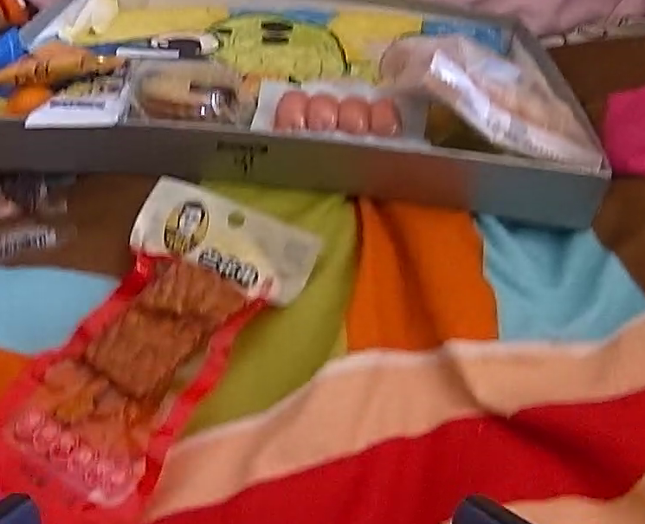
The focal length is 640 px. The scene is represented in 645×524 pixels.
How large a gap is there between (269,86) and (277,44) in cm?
12.9

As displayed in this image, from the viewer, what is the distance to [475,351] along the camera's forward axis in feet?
0.861

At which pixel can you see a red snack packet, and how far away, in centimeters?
(125, 385), 23.9 centimeters

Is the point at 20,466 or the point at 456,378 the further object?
the point at 456,378

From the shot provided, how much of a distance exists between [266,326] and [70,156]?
13.5cm

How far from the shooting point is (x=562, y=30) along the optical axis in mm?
505

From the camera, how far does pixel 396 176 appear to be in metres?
0.304

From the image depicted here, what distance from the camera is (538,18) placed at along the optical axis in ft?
1.649

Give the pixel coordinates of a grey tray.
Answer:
[276,169]

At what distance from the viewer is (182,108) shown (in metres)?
0.301

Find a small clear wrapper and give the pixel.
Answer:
[21,221]

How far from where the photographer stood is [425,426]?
0.807ft

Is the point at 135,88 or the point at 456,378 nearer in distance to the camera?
the point at 456,378

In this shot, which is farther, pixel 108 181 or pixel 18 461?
pixel 108 181

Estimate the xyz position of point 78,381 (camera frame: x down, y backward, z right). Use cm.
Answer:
(4.7, -24.0, -9.7)

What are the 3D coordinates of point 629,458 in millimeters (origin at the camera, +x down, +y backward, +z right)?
(65, -202, 111)

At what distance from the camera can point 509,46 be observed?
47.9 centimetres

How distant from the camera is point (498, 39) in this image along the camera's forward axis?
482mm

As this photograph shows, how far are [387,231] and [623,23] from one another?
339 mm

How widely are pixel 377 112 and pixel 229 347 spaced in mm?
138
